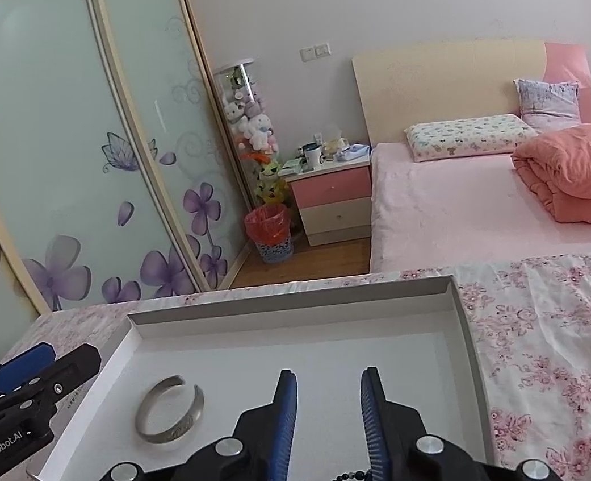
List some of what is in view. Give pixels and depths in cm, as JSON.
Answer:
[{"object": "tray", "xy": [466, 355], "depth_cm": 19.4}]

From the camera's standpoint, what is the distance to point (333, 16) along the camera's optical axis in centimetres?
177.0

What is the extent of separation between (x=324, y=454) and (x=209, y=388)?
0.12 meters

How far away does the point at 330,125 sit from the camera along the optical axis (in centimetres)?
208.1

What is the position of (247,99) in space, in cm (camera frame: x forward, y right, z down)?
(191.9, -28.7, -82.2)

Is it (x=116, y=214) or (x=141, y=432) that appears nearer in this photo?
(x=141, y=432)

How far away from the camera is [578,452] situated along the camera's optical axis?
11.7 cm

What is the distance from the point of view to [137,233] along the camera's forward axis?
4.554 feet

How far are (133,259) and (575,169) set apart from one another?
5.208ft

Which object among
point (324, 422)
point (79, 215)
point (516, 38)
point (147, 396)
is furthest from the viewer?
point (516, 38)

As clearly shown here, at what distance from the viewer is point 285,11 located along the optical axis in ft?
5.92

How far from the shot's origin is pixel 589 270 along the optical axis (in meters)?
0.24

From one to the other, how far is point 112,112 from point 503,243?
1541 millimetres

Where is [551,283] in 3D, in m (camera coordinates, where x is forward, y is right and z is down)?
(0.244, 0.222, 0.030)

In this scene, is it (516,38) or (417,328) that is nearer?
(417,328)

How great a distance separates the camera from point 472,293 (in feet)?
0.89

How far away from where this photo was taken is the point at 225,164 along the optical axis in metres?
2.18

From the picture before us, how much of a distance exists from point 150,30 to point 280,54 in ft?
2.61
